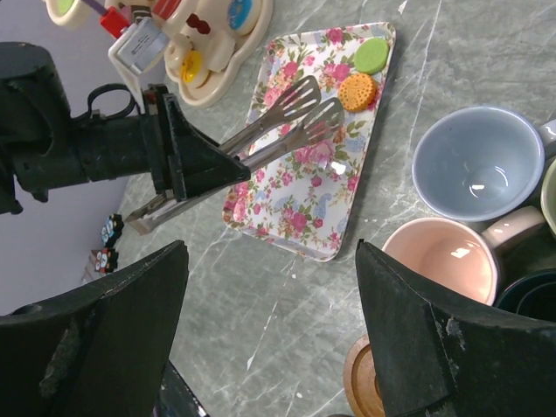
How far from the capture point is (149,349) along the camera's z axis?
107 millimetres

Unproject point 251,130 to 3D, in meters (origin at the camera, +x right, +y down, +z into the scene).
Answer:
(-0.032, -0.092, 0.408)

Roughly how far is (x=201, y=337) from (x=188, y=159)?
0.331 meters

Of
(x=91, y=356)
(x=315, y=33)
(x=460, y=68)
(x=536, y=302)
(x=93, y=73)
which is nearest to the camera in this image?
(x=91, y=356)

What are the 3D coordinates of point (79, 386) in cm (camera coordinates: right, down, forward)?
(-4.2, 3.8, 7.3)

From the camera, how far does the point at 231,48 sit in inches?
22.49

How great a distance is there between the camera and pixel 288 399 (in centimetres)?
42.5

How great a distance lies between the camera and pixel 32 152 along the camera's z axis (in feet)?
0.928

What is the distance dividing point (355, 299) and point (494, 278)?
178 millimetres

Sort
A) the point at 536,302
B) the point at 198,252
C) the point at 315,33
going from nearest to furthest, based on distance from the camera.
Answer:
the point at 536,302 → the point at 315,33 → the point at 198,252

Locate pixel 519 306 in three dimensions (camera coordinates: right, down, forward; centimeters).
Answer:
(20.0, 8.1, 27.8)

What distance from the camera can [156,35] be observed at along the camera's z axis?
0.867 feet

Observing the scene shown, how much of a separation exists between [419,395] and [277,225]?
0.399m

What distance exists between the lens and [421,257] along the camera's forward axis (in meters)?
0.327

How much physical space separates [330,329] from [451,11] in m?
0.381

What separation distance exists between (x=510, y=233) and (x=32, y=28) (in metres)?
0.778

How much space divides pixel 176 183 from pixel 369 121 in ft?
0.774

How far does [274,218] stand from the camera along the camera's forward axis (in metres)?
0.481

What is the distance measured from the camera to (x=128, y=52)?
0.262 m

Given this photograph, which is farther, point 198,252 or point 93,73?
point 93,73

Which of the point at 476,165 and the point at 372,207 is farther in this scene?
the point at 372,207

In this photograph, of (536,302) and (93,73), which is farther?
(93,73)

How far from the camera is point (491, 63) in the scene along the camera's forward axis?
0.334m
